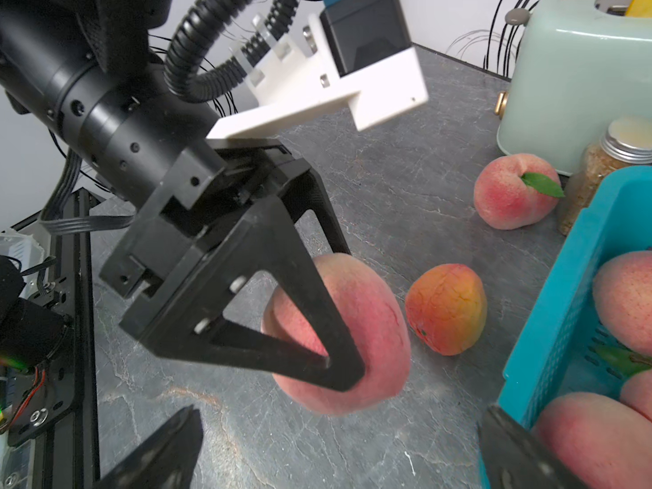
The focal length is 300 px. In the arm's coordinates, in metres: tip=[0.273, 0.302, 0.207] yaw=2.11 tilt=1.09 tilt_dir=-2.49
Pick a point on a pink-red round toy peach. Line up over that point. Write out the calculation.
Pink-red round toy peach: at (365, 324)
Spot straight below the gripper: (391, 427)
Gap right in the image ~ 0.005 m (measured in the arm's xy plane; from this camera angle, the point appears left of the landing spot)
Gap up in the image ~ 0.026 m
Image right, in the arm's axes = (cos(yaw), sin(yaw)) = (cos(2.11), sin(2.11)) = (-0.513, 0.858)
Image up, in the arm's axes = (-sin(yaw), cos(yaw)) = (-0.858, -0.513)
Move = gap right * image right + gap up * image up = 0.005 * (-0.513, 0.858) + 0.026 * (-0.858, -0.513) = (-0.025, -0.009) m
New position = tip + move = (0.273, 0.302) + (-0.025, -0.009) = (0.248, 0.293) m
Length of the move = sqrt((-0.025)**2 + (-0.009)**2) = 0.027 m
Already lined up (within 0.02 m)? 0.027 >= 0.02, so no
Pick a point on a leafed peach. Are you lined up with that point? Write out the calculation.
Leafed peach: at (514, 195)
Spot straight below the gripper: (391, 427)
Gap right in the image ~ 0.141 m
Gap up in the image ~ 0.177 m
Image right, in the arm's axes = (cos(yaw), sin(yaw)) = (cos(2.11), sin(2.11)) = (-0.513, 0.858)
Image up, in the arm's axes = (-sin(yaw), cos(yaw)) = (-0.858, -0.513)
Move = gap right * image right + gap up * image up = 0.141 * (-0.513, 0.858) + 0.177 * (-0.858, -0.513) = (-0.224, 0.030) m
New position = tip + move = (0.273, 0.302) + (-0.224, 0.030) = (0.049, 0.332) m
Length of the move = sqrt((-0.224)**2 + 0.030**2) = 0.226 m
Lined up (within 0.02 m)? 0.226 >= 0.02, so no
